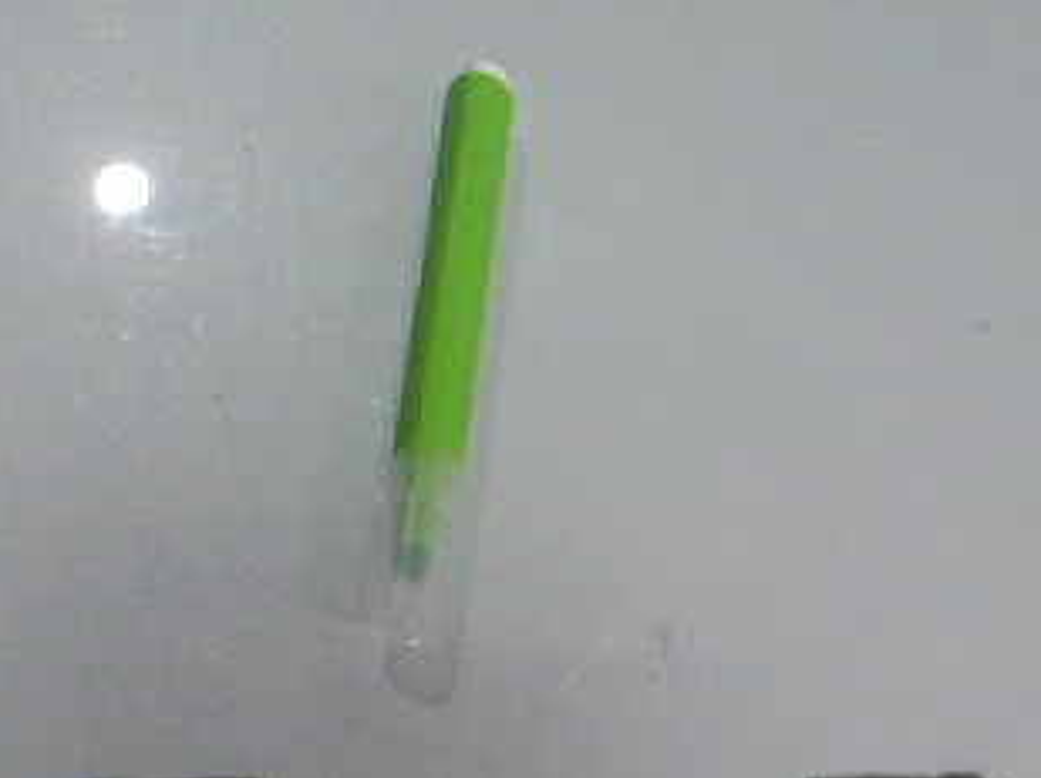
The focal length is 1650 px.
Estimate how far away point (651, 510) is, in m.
0.354
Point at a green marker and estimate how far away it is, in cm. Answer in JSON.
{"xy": [443, 392], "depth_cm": 35.0}
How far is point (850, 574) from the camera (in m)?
0.350
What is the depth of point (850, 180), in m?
0.386
